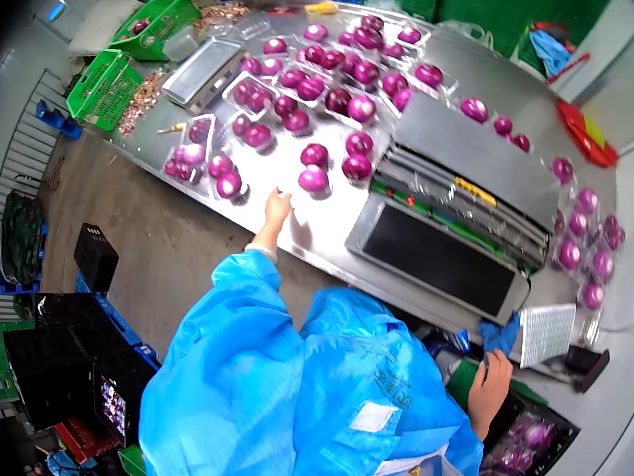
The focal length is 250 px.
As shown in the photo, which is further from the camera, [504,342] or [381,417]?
[504,342]

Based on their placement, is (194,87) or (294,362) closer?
(294,362)

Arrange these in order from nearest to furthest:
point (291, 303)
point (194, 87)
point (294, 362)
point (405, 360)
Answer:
point (294, 362) → point (405, 360) → point (194, 87) → point (291, 303)

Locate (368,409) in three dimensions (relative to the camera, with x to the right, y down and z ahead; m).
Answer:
(0.042, 0.146, 0.178)

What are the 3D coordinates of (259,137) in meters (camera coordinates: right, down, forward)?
(-0.176, -0.306, 0.720)

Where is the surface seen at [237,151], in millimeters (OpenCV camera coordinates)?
(-272, -294, 801)

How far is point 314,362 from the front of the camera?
22.1 cm

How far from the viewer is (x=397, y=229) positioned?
2.064ft

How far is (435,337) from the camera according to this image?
3.508 ft

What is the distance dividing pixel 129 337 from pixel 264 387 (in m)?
2.027

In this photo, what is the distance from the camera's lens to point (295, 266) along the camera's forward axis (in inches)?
57.46

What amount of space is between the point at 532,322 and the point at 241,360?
0.818 m

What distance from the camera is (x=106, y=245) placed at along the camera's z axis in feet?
5.495

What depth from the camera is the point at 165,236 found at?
1.632 metres

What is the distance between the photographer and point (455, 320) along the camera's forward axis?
576 millimetres

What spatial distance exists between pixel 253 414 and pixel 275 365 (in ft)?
0.188

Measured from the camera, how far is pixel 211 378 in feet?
0.559

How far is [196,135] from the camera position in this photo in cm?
68.7

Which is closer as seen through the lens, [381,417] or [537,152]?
[381,417]

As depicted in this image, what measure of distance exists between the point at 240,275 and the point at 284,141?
50.4 centimetres

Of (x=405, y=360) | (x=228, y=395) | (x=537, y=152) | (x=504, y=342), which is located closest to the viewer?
(x=228, y=395)

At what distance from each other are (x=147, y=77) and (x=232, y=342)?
142.4 cm

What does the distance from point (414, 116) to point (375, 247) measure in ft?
1.201
